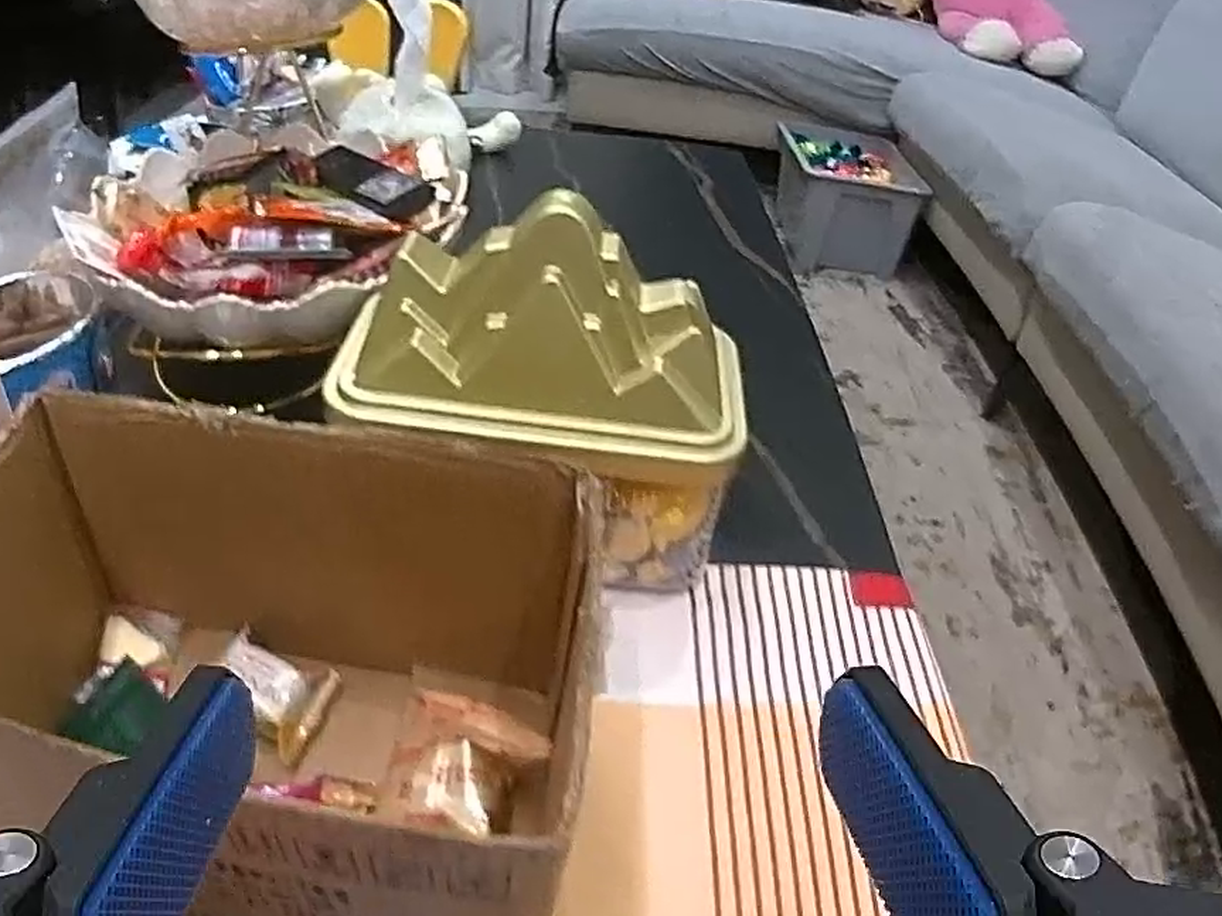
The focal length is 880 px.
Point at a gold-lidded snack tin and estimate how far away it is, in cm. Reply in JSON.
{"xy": [537, 336], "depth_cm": 40.1}
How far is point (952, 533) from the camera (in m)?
1.100
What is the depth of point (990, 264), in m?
1.315
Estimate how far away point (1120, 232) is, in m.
0.966
